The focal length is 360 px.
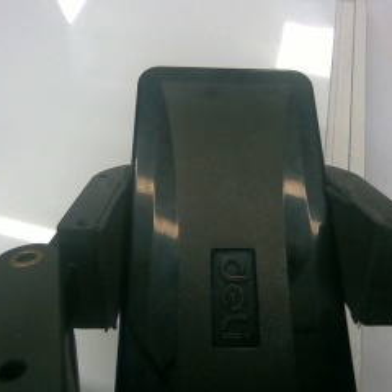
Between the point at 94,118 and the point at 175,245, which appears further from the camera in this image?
the point at 94,118

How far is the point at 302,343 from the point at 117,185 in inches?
2.25

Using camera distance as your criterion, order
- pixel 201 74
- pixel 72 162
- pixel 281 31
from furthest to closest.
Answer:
pixel 281 31, pixel 72 162, pixel 201 74

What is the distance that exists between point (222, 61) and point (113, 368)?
0.160 metres

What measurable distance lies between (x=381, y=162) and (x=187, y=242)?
126 mm

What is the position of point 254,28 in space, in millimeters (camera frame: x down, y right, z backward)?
(-99, 34, -209)

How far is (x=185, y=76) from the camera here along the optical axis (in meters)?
0.102

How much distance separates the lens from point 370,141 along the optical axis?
17.3cm

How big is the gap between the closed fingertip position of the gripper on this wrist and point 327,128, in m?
0.087

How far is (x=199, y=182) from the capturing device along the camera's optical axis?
0.089m

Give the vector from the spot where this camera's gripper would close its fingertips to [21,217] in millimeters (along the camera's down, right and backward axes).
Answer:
(1, -84, -39)

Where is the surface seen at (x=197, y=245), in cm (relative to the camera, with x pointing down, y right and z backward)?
(1.2, 0.0, -8.2)

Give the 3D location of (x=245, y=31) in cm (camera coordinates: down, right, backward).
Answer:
(-9.7, 2.9, -20.8)

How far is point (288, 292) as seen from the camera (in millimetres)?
79

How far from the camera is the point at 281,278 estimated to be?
8.0 centimetres

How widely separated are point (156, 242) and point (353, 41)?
177 mm

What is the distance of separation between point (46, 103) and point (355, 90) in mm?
157

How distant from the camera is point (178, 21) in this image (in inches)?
8.39

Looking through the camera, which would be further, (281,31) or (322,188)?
(281,31)

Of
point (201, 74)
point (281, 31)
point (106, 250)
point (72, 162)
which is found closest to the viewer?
point (106, 250)

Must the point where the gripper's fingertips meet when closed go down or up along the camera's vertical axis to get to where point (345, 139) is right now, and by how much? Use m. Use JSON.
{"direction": "up", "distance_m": 0.035}

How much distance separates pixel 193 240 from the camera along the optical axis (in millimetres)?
83

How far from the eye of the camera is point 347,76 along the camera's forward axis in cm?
18.3

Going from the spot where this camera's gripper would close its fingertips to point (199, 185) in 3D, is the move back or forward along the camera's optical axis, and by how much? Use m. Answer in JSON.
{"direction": "back", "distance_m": 0.024}

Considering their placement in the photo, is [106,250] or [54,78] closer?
[106,250]

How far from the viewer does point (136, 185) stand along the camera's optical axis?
90 millimetres
